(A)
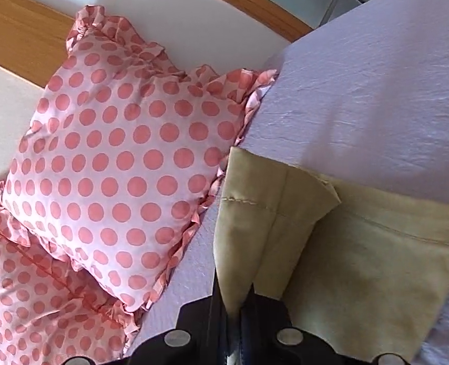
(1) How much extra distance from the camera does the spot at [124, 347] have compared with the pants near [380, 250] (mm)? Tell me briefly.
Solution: Just about 330 millimeters.
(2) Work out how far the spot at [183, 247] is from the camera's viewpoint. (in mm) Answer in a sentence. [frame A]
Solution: The camera is 413 millimeters from the spot at [183, 247].
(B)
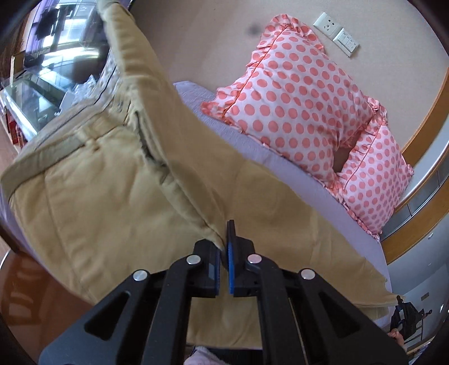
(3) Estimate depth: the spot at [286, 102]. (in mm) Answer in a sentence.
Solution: I'd say 378 millimeters.
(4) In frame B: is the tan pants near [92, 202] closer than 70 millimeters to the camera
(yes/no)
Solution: No
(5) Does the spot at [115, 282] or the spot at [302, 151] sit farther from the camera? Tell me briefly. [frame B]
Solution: The spot at [302, 151].
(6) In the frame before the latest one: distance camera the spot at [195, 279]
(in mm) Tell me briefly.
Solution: Somewhere near 328 millimeters.
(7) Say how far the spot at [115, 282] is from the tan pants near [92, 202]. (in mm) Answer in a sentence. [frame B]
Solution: The distance is about 68 millimeters.
